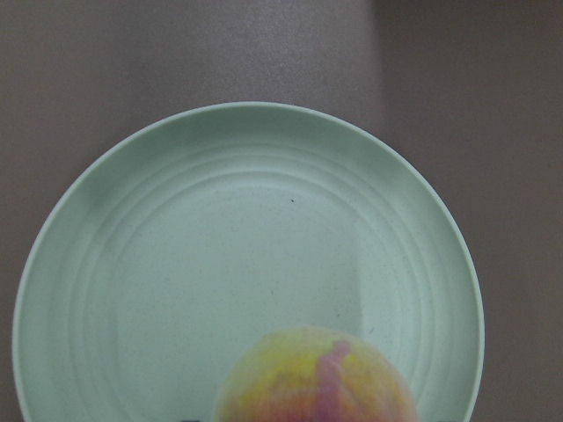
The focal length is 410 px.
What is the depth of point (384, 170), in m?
0.22
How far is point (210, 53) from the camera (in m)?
0.23
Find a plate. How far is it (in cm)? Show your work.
Pixel: (237, 221)
Opposite edges: (27, 262), (471, 262)
Span in the image = 471 - 27 = 444 px
True span ≈ 21.8 cm
Depth = focal length · true span / span in the image = 410 · 21.8 / 444 = 20.1 cm
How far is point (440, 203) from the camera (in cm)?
21.2
